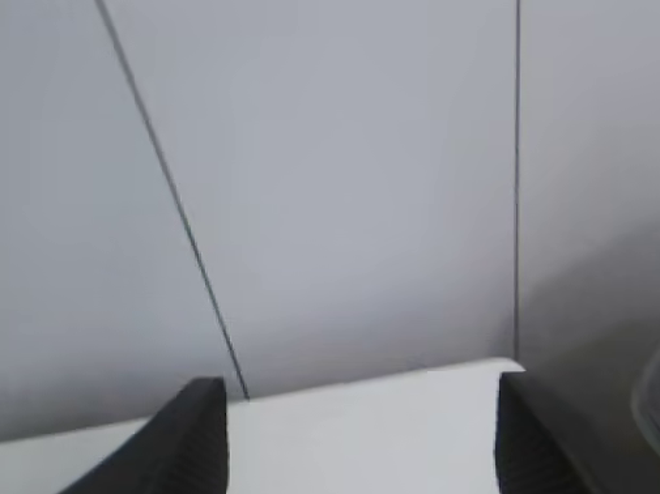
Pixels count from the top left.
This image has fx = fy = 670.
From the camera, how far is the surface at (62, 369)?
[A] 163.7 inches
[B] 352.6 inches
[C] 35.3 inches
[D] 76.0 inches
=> C
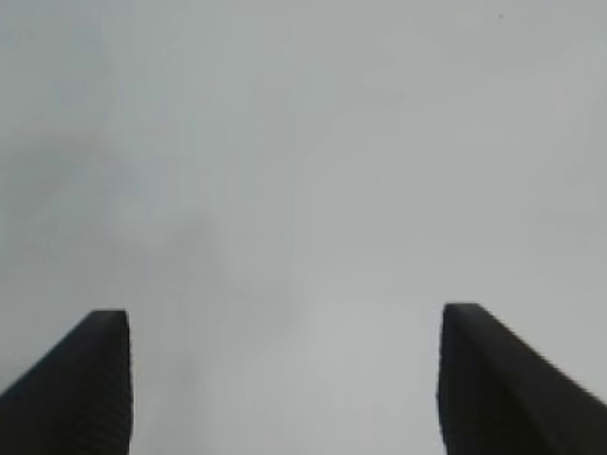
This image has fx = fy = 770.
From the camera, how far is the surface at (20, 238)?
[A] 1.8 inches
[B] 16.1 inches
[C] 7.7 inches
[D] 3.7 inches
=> B
